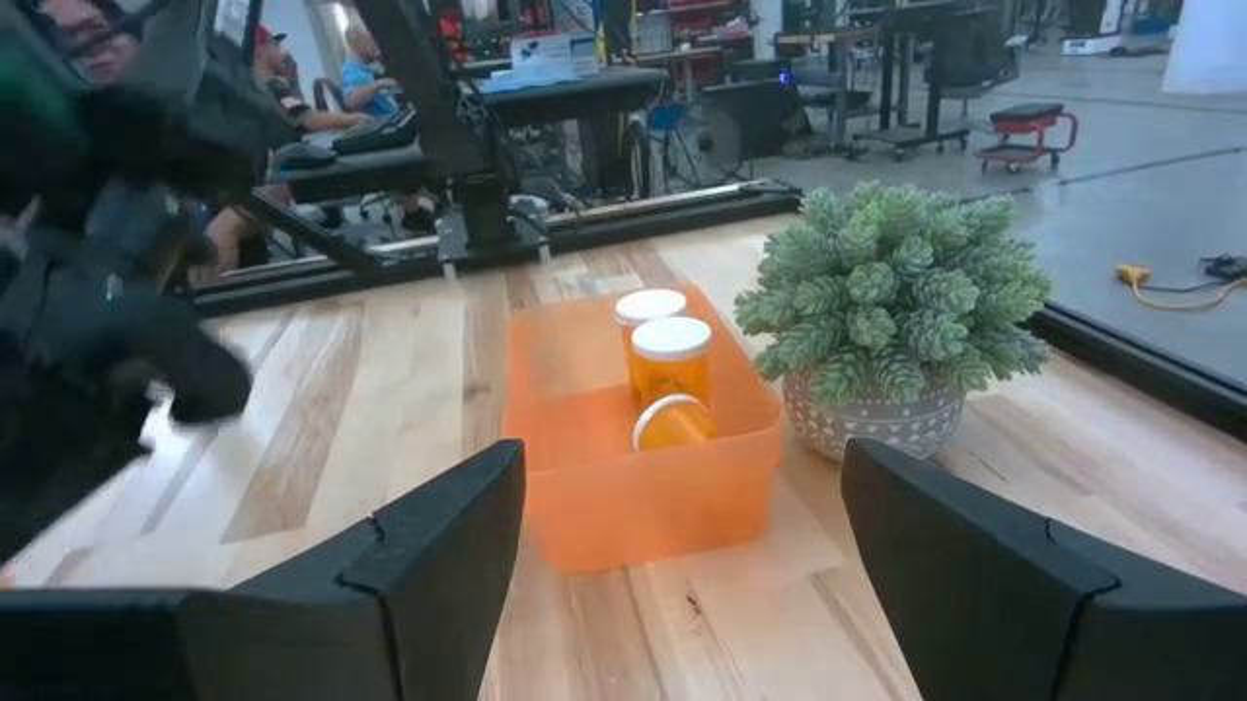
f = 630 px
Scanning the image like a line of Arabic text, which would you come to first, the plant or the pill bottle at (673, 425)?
the plant
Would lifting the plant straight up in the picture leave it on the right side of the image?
yes
